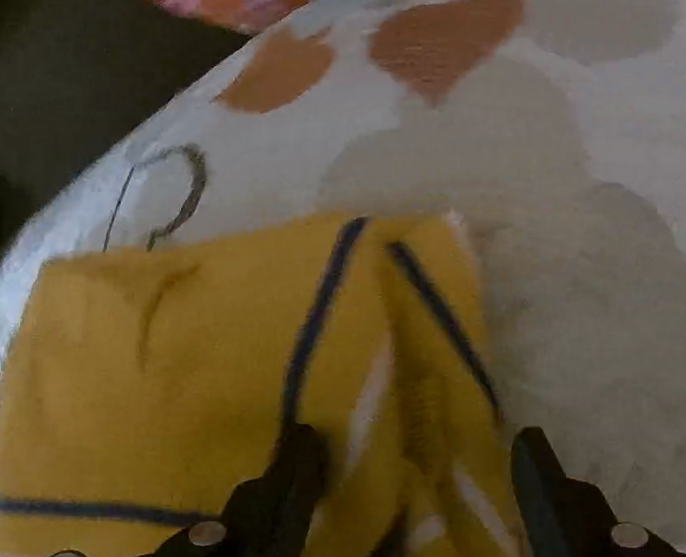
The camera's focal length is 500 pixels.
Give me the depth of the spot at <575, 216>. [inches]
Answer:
6.4 in.
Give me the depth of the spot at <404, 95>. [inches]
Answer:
9.2 in.
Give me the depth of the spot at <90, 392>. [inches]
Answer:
7.0 in.
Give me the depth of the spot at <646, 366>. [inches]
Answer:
5.0 in.
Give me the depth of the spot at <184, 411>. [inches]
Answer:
6.1 in.
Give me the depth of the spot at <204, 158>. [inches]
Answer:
12.1 in.
